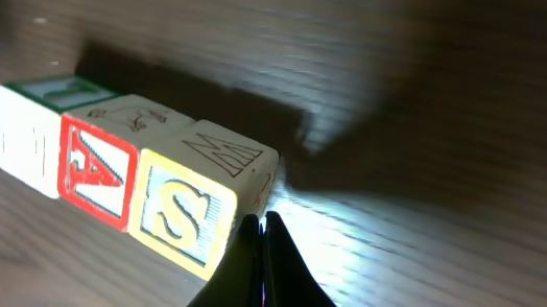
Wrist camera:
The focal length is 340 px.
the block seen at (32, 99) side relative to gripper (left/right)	left
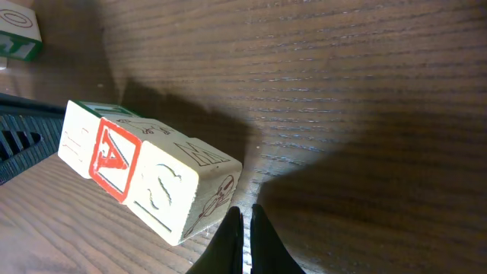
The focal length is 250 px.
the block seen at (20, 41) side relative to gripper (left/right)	left
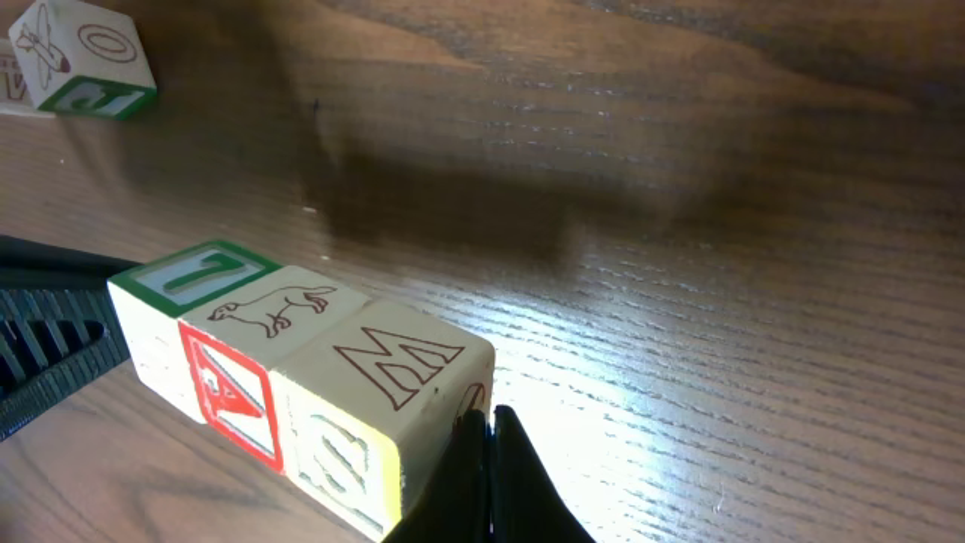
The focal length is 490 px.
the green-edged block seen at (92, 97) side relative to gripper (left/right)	left
